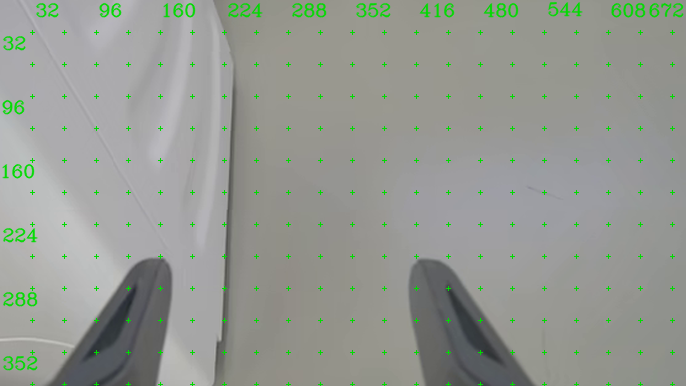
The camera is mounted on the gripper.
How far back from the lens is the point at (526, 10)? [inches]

26.2 inches.

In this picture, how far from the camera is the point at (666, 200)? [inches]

19.2 inches.

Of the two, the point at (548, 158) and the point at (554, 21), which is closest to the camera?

The point at (548, 158).

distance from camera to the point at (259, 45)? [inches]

28.2 inches.

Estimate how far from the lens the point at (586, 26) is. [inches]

24.9 inches.

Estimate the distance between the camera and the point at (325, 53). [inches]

26.9 inches.

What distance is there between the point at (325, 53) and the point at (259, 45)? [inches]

3.6 inches.

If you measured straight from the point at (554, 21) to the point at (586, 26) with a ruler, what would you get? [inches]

1.2 inches.

